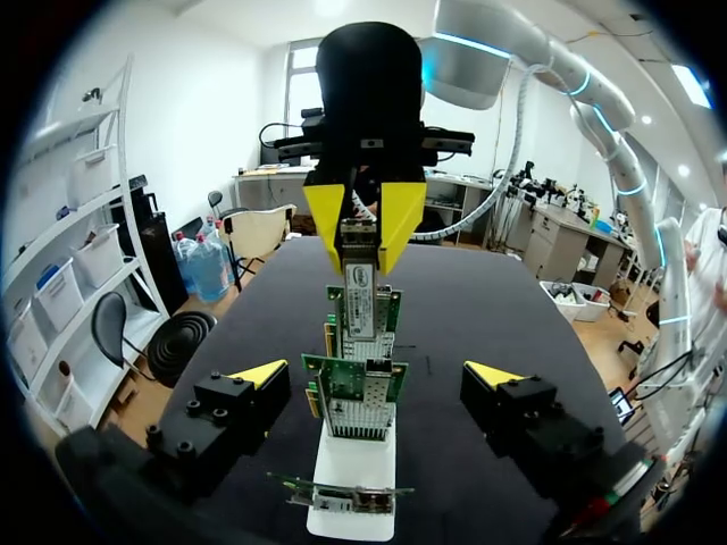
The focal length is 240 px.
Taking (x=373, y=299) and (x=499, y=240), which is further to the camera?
(x=499, y=240)

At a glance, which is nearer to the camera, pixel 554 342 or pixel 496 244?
pixel 554 342

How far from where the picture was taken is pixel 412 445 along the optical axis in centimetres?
21.2

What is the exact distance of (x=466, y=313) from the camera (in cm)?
41.4

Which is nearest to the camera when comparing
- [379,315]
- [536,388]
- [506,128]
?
[536,388]

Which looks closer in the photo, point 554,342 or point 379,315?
point 379,315

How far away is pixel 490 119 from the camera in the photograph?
221.9cm

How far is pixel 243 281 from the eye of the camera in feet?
5.74

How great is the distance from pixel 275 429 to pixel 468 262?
0.55 meters

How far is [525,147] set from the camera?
219.8 centimetres

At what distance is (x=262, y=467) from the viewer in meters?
0.17

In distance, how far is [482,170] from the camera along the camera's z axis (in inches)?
100.41

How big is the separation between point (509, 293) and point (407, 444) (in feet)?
1.32

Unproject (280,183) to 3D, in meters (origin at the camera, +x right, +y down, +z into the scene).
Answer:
(-1.204, -1.202, 2.712)

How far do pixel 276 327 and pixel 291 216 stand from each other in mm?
1174

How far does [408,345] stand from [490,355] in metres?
0.13

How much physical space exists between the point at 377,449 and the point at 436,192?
2807 millimetres

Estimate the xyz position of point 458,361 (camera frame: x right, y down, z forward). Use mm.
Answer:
(122, 123, 319)

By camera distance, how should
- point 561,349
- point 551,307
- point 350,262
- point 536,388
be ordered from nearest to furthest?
point 536,388, point 350,262, point 561,349, point 551,307

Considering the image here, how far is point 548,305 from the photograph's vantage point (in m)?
0.44

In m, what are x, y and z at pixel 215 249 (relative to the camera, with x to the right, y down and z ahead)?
(-1.124, -0.201, 1.411)

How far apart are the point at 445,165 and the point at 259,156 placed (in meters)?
2.43

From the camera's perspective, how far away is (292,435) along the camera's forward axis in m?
0.21
